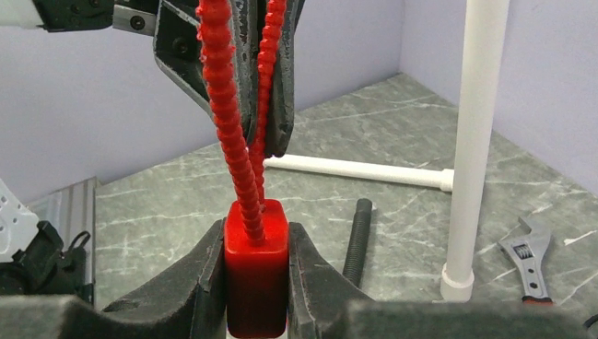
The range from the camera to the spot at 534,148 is 65.2 centimetres.
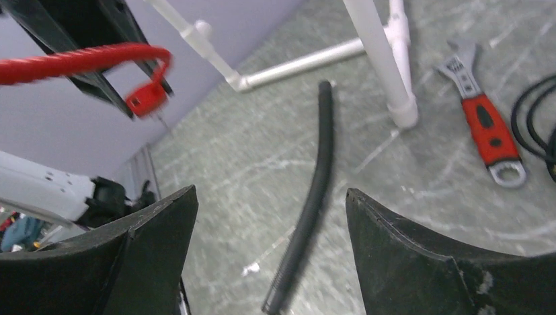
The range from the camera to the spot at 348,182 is 42.9 centimetres.
